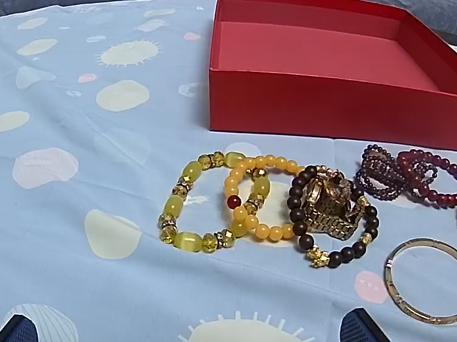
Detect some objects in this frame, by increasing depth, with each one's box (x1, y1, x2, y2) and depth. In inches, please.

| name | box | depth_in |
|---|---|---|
| dark brown bead bracelet | [287, 166, 380, 268] | 7.5 |
| orange bead bracelet | [224, 154, 304, 242] | 7.5 |

